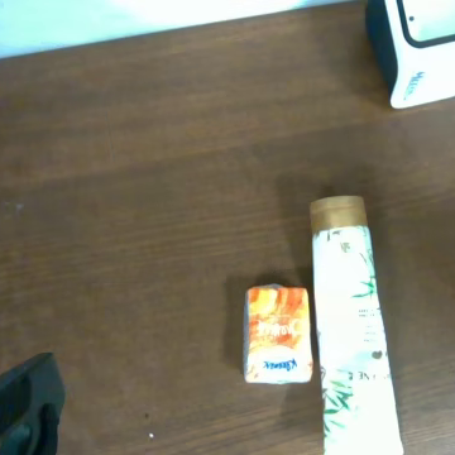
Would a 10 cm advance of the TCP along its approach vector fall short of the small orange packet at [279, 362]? Yes
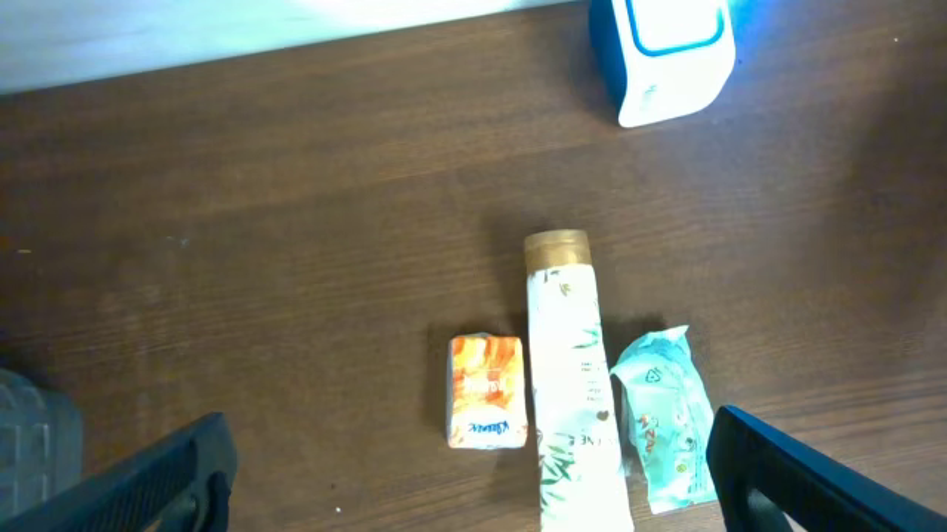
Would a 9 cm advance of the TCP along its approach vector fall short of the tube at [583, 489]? Yes
